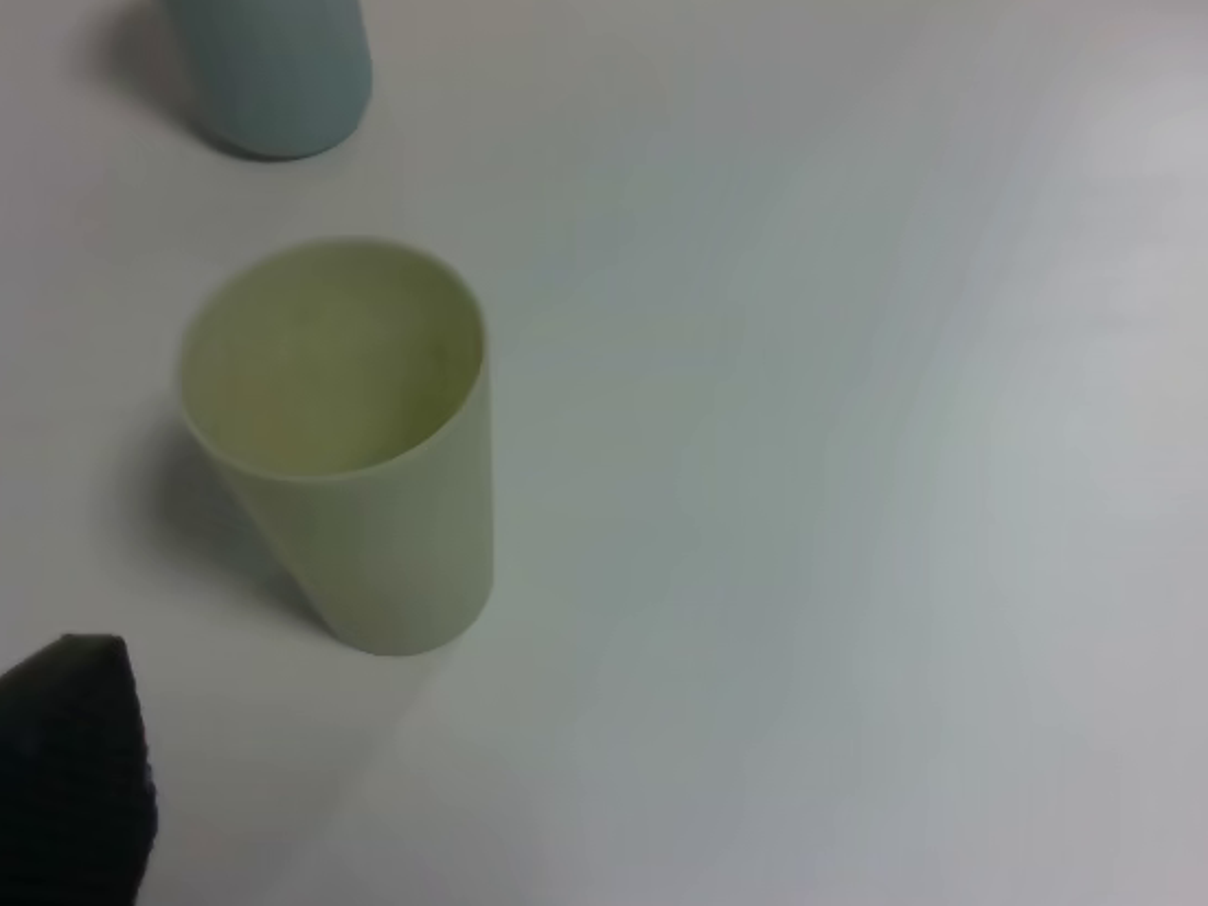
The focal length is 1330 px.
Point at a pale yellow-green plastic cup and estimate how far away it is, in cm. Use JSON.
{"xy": [334, 365], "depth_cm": 36.7}
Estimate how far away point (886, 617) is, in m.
0.416
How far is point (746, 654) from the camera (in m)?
0.406
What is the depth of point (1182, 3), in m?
0.604
